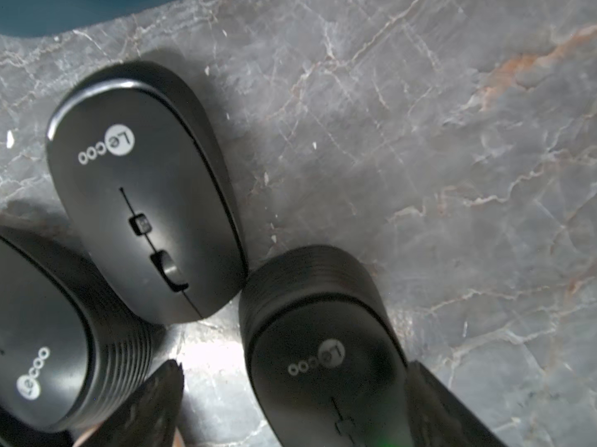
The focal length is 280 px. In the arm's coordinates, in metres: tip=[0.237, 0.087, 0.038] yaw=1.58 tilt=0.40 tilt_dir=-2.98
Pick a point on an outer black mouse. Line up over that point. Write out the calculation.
Outer black mouse: pixel (329, 429)
Where the gripper would land: (302, 330)
Gap right in the image: about 0.010 m
Gap up in the image: about -0.017 m
Image right, in the arm's axes = (cos(yaw), sin(yaw)) = (cos(1.58), sin(1.58)) = (-0.009, 1.000)
Image up, in the arm's axes = (-sin(yaw), cos(yaw)) = (-1.000, -0.009)
Move = gap right * image right + gap up * image up = 0.010 * (-0.009, 1.000) + (-0.017) * (-1.000, -0.009) = (0.017, 0.010) m
Goal = tip + move = (0.237, 0.087) + (0.017, 0.010) = (0.254, 0.097) m
Length of the move = sqrt(0.017^2 + 0.010^2) = 0.01972 m
Lined up already (within 0.02 m)? 0.01972 < 0.02, so yes
